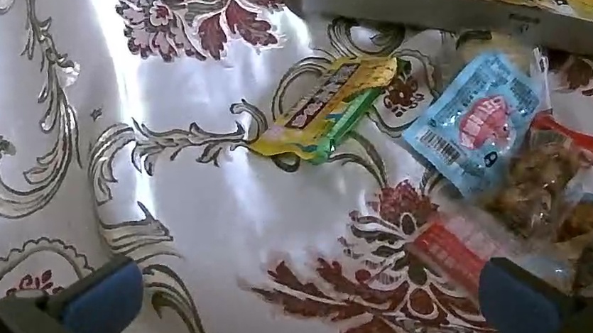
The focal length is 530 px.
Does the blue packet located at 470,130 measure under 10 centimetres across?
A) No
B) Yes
B) Yes
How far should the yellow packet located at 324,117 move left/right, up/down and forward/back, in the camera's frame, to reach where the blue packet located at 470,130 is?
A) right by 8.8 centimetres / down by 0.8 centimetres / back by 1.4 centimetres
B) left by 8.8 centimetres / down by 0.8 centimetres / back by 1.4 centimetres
A) right by 8.8 centimetres / down by 0.8 centimetres / back by 1.4 centimetres
